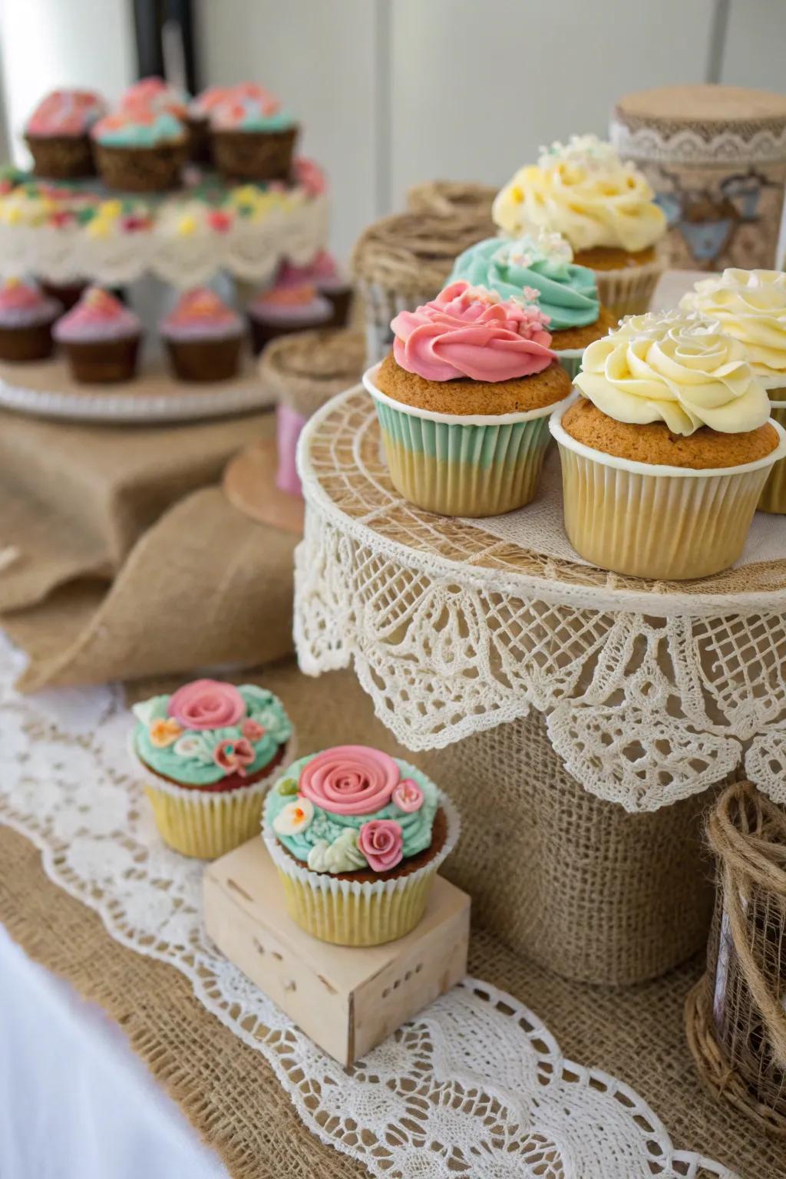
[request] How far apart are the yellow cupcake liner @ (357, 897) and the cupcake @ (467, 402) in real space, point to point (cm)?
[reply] 17.8
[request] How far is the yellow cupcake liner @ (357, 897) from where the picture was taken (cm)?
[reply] 59.7
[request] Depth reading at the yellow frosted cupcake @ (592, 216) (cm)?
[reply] 66.3
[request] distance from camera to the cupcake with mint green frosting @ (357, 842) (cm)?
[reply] 60.5
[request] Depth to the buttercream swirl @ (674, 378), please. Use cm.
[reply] 53.6
